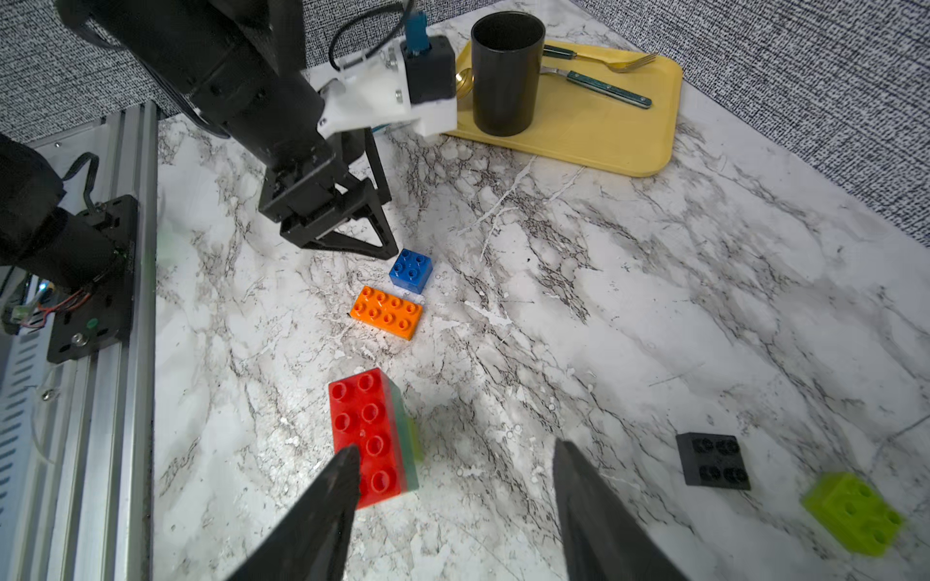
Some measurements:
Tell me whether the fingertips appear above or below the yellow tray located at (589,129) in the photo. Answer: Below
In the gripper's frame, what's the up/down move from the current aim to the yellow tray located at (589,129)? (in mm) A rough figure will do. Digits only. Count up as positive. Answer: 64
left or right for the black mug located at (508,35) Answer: right
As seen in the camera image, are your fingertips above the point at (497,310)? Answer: Nope
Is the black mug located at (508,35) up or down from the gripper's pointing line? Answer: up
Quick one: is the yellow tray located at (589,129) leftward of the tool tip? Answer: Nope
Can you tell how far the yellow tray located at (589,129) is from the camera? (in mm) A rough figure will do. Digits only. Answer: 418
